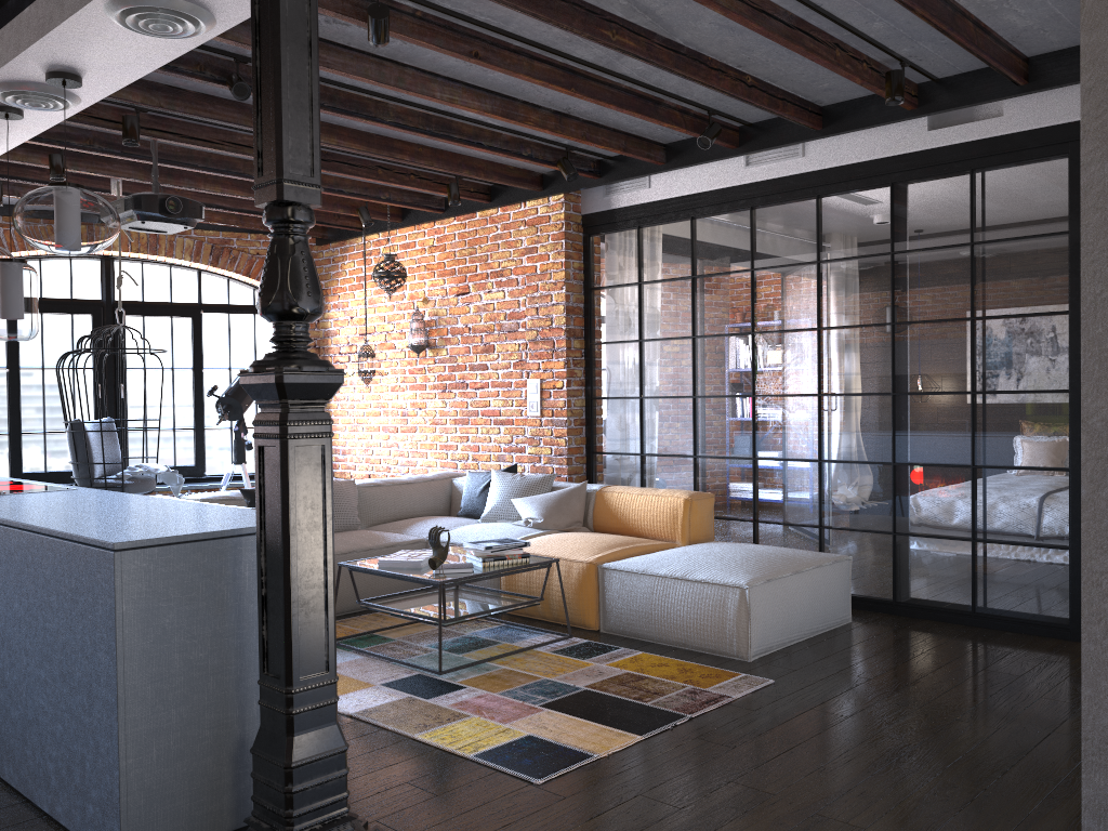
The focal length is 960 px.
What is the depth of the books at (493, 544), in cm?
461.0
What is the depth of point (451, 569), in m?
4.37
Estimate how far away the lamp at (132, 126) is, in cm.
494.7
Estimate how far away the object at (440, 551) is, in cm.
424.6
